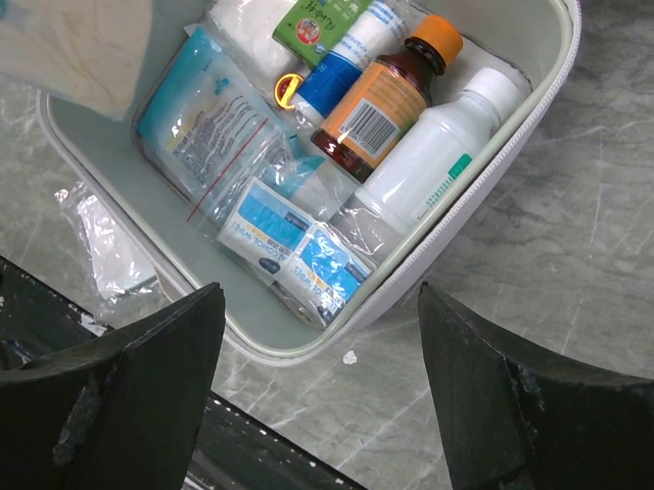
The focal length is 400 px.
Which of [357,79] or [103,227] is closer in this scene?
[357,79]

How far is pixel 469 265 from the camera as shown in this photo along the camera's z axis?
0.25 m

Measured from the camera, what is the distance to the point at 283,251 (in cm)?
25.9

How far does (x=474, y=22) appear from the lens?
231 mm

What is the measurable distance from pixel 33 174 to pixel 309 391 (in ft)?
1.07

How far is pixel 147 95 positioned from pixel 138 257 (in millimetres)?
128

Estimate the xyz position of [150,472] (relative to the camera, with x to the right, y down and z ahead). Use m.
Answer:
(-0.042, 0.053, 0.091)

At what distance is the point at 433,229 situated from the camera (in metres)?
0.19

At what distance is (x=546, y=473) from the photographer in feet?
0.21

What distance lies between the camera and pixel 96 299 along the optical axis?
0.34m

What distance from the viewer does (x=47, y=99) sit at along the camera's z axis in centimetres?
25.5

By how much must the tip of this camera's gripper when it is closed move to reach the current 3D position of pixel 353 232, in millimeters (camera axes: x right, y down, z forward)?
(16, -25, 91)

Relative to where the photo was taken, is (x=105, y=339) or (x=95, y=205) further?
(x=95, y=205)

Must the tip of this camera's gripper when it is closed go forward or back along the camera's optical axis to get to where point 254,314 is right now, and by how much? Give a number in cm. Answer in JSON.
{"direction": "forward", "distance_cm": 8.0}

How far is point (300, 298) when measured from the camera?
0.26 metres

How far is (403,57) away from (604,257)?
162 mm

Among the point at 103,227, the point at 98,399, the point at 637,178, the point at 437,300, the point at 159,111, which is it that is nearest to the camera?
the point at 98,399

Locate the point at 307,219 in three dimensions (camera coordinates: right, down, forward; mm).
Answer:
(-17, -14, 254)

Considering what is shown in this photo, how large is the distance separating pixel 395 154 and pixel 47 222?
32.8cm

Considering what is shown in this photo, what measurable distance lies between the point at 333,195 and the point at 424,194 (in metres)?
0.07

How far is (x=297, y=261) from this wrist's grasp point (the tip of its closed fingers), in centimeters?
11.0

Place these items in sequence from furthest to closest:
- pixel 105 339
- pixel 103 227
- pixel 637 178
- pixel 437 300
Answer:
1. pixel 103 227
2. pixel 637 178
3. pixel 437 300
4. pixel 105 339

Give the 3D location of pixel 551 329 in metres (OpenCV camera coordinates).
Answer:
(0.127, 0.051, 0.234)

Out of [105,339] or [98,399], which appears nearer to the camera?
[98,399]

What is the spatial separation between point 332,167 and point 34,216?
0.30m

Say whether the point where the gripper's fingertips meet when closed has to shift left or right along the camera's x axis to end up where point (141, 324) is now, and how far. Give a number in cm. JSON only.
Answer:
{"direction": "left", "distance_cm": 4.4}

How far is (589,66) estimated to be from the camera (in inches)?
9.30
